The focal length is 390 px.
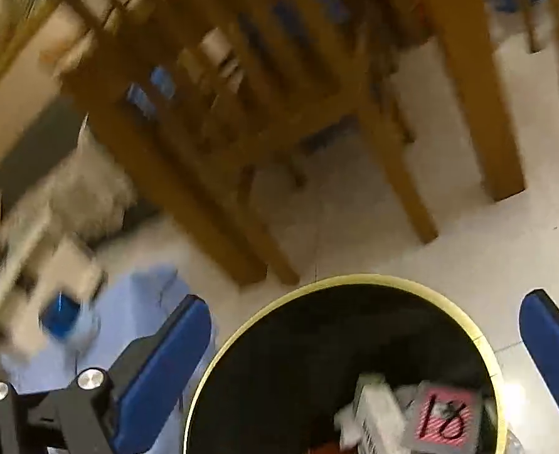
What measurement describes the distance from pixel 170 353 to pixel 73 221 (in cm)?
211.6

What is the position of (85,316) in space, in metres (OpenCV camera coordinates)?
(-0.235, 0.108, 0.410)

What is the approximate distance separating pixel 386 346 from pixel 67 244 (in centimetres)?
167.2

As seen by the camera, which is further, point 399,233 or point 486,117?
point 399,233

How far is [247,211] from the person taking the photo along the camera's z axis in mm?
874

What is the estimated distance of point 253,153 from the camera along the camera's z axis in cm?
73.5

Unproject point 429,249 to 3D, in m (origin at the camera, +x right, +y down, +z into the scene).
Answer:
(0.334, 0.055, 0.823)

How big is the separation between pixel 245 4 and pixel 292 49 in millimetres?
112

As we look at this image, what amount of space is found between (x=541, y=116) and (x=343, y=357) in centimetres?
94.5

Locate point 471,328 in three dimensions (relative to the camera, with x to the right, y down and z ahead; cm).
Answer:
(11.4, 6.5, 21.0)

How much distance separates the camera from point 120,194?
5.707ft

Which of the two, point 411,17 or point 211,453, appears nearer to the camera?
point 211,453

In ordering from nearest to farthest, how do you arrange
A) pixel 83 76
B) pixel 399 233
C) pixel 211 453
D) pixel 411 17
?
pixel 211 453 < pixel 83 76 < pixel 399 233 < pixel 411 17

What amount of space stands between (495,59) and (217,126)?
0.54 metres

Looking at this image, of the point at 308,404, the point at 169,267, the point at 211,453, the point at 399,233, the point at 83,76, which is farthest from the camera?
the point at 399,233

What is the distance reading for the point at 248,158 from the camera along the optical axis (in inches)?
29.25

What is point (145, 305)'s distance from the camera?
426mm

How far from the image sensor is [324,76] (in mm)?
645

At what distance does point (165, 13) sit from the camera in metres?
0.56

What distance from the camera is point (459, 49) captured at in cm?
57.2

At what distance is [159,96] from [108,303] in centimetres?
42.2

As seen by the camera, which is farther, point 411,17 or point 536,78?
point 411,17

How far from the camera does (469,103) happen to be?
0.64 metres
